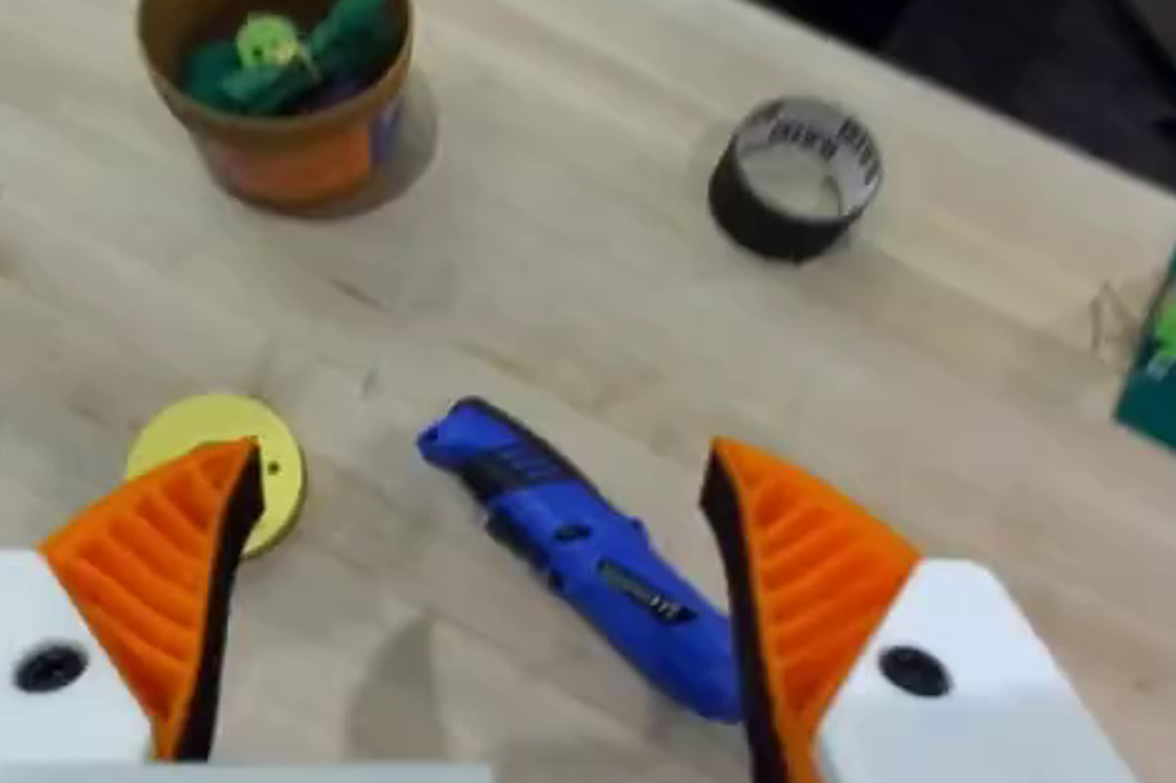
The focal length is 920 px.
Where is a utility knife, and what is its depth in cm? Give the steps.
Location: (586, 554)
Endpoints: (561, 596), (635, 518)
Apparent size = √((635 − 561)² + (596 − 518)²) = 108 px
Real size ≈ 5.3 cm
Distance = focal length × real size / apparent size = 920 × 5.3 / 108 = 45.1 cm
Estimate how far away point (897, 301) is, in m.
0.54
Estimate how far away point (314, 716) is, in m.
0.45
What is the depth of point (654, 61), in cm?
58.8
